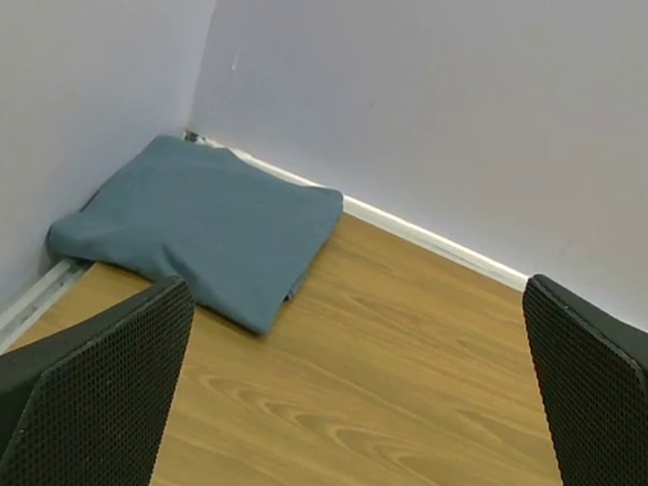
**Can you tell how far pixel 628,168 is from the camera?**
approximately 66.0cm

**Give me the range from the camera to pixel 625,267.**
approximately 72.9cm

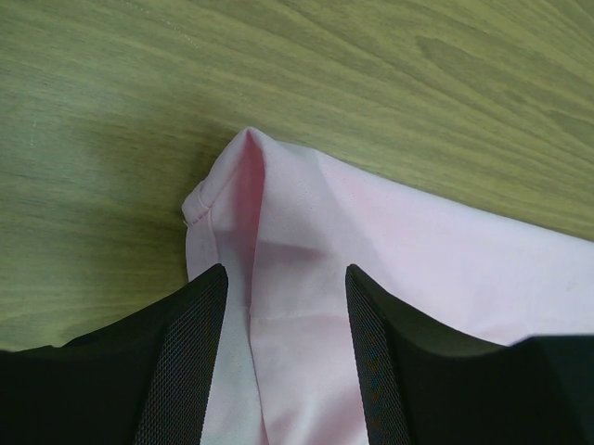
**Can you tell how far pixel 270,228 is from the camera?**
approximately 16.9cm

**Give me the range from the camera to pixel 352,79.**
approximately 17.8cm

